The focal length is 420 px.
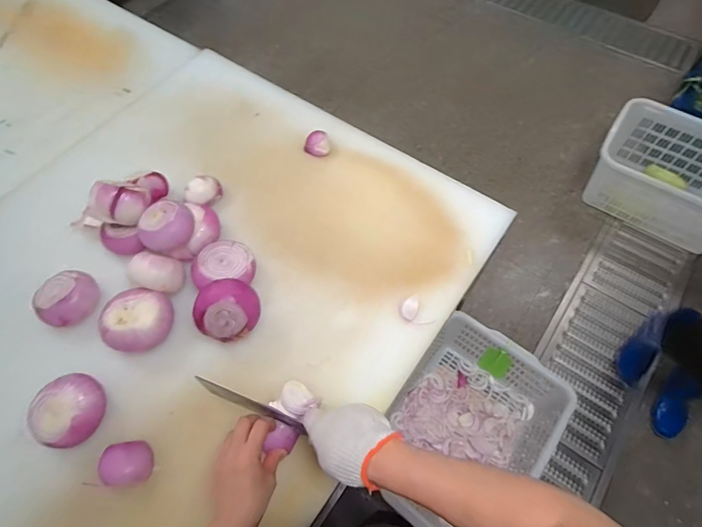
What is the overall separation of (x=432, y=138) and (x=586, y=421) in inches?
48.03

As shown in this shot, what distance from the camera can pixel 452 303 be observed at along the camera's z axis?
66.2 centimetres

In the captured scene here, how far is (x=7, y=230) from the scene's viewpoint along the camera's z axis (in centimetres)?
79.2

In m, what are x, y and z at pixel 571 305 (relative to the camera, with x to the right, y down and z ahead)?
(0.781, 0.150, 1.472)

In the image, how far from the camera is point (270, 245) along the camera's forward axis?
703mm

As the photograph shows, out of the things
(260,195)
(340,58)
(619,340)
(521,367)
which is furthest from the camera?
(340,58)

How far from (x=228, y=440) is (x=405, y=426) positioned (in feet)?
1.93

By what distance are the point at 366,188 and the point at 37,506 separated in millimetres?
679

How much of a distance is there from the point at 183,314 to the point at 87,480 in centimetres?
24.9

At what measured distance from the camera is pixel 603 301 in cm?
146.8

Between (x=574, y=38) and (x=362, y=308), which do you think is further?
(x=574, y=38)

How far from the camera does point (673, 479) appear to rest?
121.5 cm

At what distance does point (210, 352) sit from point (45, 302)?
0.26 meters

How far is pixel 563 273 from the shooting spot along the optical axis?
5.020 feet

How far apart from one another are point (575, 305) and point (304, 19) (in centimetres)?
200.6

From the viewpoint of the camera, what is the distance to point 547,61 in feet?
6.97

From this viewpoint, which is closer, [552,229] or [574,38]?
[552,229]

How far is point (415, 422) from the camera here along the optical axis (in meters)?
1.00

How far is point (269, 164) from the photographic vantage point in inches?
31.66

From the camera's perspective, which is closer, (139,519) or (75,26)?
(139,519)

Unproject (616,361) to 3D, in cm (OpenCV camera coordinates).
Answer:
(86.5, 31.8, 135.3)

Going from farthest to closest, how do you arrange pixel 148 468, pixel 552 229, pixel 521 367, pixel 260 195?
pixel 552 229 > pixel 521 367 > pixel 260 195 > pixel 148 468

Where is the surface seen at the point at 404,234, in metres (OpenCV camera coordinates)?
(0.093, -0.051, 0.727)
